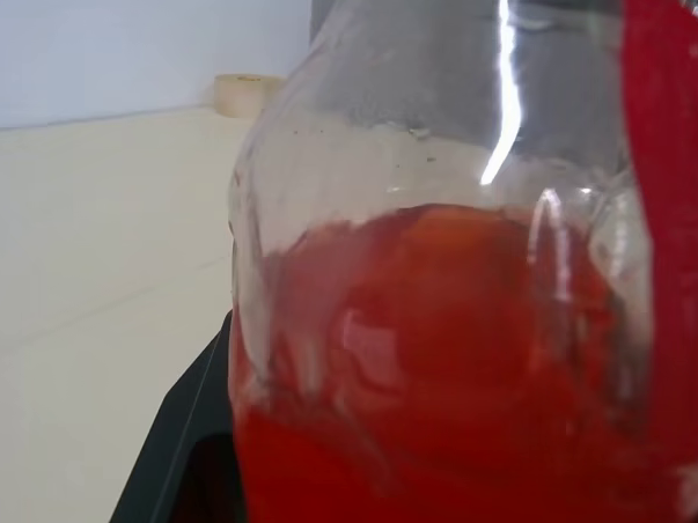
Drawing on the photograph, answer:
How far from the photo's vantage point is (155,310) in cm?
24.6

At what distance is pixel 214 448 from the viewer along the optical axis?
0.063 m

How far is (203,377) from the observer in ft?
0.229

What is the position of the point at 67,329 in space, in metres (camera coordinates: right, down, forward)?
(-0.142, 0.034, 0.227)

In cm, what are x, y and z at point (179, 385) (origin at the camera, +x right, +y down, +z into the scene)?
(-2.6, 1.9, 6.9)

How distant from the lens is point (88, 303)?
247mm

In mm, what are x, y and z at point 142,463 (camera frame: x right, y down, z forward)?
(-28, 27, 61)

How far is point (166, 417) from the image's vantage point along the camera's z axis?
0.212 ft

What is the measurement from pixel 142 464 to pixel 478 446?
0.046 m

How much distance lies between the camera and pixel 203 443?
63 mm

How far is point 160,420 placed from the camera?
0.211 ft

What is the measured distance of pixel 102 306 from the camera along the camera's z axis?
0.245 m

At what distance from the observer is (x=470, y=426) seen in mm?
66
